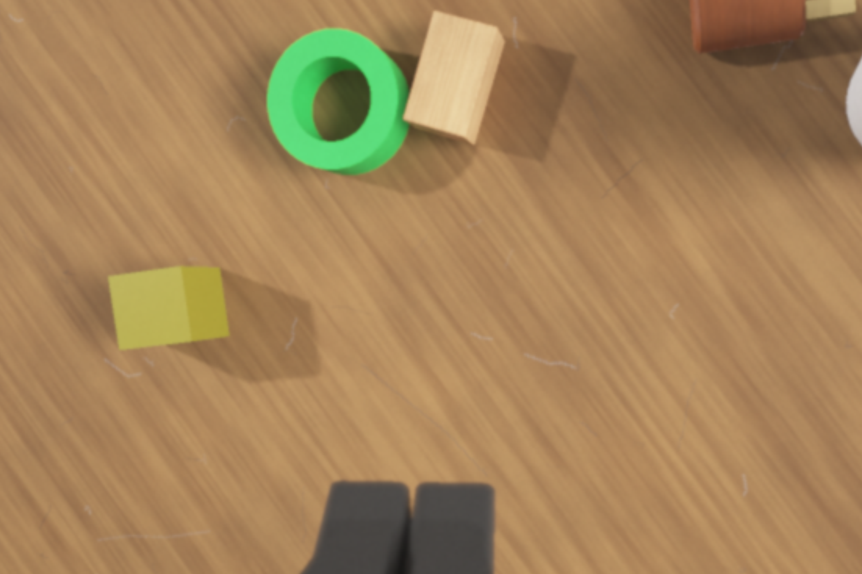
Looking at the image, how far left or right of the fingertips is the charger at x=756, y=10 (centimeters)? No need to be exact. 10 centimeters to the right
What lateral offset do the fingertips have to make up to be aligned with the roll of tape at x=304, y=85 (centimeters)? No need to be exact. 7 centimeters to the left
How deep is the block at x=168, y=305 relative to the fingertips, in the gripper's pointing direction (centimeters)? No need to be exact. 19 centimeters
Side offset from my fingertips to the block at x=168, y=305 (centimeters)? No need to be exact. 12 centimeters to the left
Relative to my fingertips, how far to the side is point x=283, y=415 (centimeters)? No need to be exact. 8 centimeters to the left
